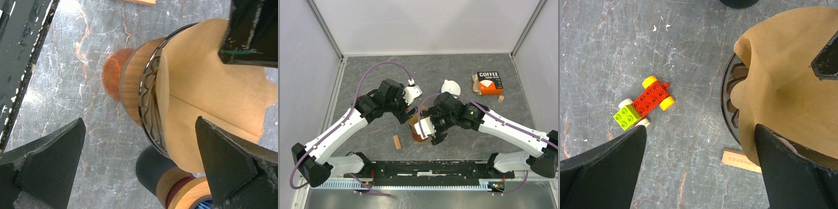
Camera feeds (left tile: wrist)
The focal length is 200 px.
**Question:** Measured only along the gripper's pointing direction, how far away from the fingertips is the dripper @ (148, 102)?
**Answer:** About 0.8 cm

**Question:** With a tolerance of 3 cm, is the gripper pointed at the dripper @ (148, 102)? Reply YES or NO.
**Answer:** YES

